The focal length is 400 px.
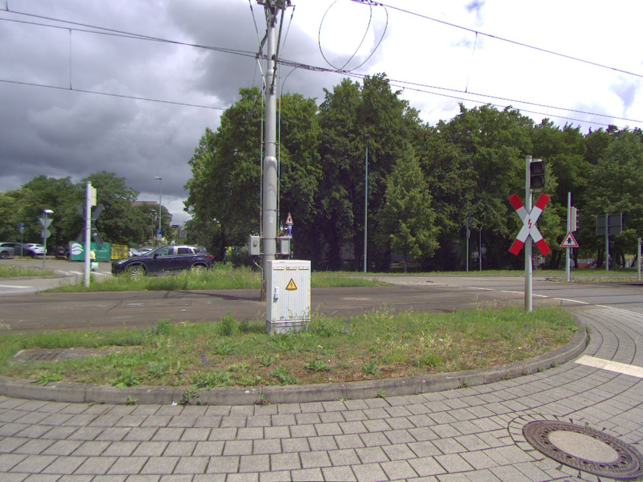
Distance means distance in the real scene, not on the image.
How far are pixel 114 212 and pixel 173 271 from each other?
97.4 feet

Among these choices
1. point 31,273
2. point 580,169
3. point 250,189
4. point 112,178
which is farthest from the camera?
point 112,178

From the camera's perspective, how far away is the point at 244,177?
25929 mm

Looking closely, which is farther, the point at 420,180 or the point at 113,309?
the point at 420,180

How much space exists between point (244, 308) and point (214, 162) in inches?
820

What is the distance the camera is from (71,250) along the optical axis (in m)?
38.5

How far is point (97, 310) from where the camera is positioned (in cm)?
813

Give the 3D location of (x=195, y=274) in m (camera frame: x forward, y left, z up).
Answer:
(14.29, 4.59, -1.17)

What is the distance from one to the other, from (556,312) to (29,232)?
47992mm

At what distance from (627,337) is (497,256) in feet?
123

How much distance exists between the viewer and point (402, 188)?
26.8 metres

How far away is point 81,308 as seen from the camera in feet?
27.0

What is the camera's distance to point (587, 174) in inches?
1335

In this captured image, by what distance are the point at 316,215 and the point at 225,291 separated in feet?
67.3

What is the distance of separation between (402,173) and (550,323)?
21.3 meters

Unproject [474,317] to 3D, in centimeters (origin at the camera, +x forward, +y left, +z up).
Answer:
(705, -273, -131)

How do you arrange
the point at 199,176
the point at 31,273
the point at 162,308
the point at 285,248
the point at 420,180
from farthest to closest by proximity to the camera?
1. the point at 199,176
2. the point at 420,180
3. the point at 31,273
4. the point at 285,248
5. the point at 162,308

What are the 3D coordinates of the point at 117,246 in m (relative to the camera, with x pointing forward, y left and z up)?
(41.57, 21.56, -0.60)

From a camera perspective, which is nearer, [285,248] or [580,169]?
[285,248]

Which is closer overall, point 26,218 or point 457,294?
point 457,294

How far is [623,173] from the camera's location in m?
31.5

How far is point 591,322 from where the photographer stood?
7.49m

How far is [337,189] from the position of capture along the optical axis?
31911 millimetres
